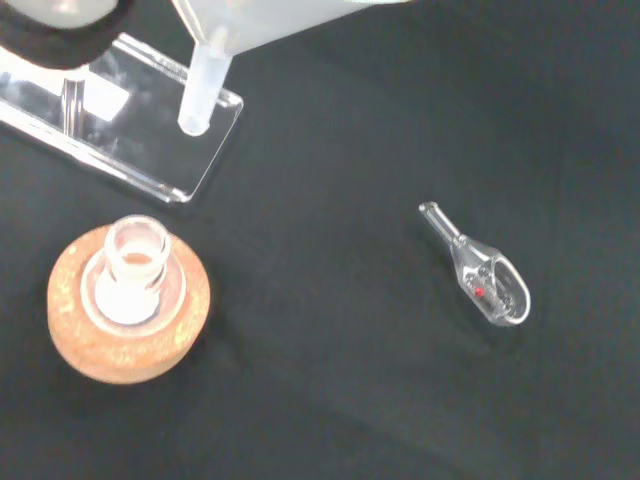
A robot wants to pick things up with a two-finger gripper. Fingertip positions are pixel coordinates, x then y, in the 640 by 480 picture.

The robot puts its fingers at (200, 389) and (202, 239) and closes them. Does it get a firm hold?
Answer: No

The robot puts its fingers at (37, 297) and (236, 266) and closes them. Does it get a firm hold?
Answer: Yes

